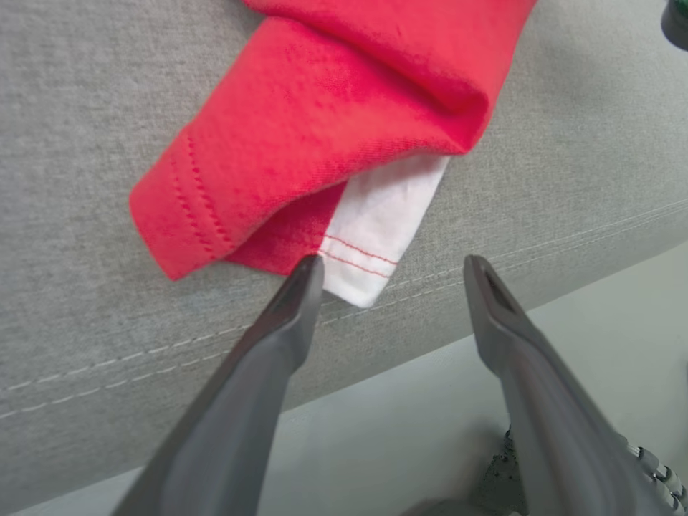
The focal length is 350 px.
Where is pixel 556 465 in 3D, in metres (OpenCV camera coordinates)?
(0.034, 0.033, 0.052)

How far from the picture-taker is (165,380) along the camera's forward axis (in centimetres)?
10.7

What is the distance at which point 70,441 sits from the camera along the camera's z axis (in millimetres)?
106

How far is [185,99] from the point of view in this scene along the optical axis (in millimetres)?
104

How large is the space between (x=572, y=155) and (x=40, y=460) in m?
0.254

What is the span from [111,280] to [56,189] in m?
0.026

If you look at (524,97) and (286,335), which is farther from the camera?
(524,97)

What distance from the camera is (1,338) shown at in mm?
89

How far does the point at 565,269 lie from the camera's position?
0.634 feet

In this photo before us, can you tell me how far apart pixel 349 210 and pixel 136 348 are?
0.072 m

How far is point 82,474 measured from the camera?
0.116 meters

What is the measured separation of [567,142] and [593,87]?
55 mm

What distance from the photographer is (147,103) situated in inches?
3.96

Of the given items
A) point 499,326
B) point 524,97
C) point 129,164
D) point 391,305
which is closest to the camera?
point 499,326

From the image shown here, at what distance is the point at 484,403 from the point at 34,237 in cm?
51.0

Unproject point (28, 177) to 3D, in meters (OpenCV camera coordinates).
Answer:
(-0.078, -0.020, 0.090)

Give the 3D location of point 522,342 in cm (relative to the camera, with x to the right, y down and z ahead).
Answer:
(3.7, 1.8, 6.9)

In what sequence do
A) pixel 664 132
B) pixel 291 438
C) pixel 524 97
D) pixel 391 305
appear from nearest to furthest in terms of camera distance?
1. pixel 391 305
2. pixel 524 97
3. pixel 664 132
4. pixel 291 438

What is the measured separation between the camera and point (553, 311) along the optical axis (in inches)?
21.35

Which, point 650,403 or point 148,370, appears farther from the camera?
point 650,403

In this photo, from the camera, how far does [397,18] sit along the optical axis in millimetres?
95

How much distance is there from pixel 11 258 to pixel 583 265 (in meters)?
0.256

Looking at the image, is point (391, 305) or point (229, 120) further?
point (391, 305)
